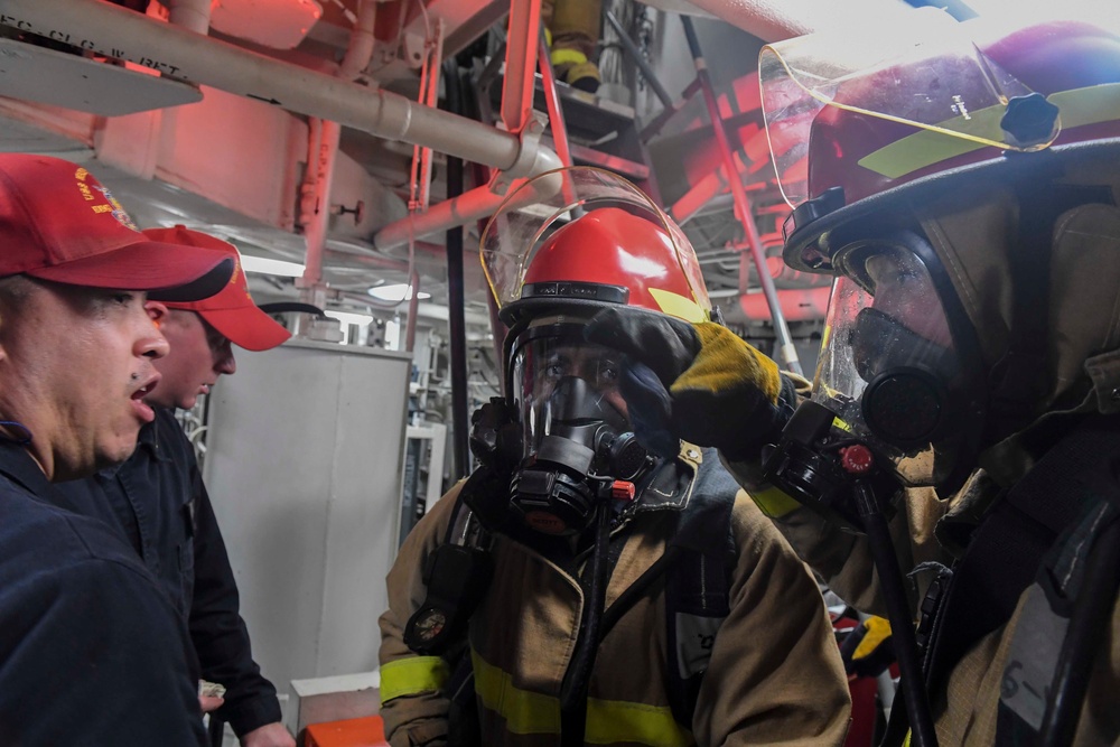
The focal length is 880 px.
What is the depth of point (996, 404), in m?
0.69
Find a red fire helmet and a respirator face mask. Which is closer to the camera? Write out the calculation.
Red fire helmet: pixel (589, 250), depth ≈ 109.1 cm
Respirator face mask: pixel (893, 358), depth ≈ 73.6 cm
Depths: 73.6 < 109.1
Closer: respirator face mask
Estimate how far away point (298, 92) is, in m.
1.12
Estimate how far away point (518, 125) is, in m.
1.31
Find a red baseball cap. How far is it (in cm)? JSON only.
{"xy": [231, 297], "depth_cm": 127.8}
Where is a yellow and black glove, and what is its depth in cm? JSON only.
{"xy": [696, 383], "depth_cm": 84.9}
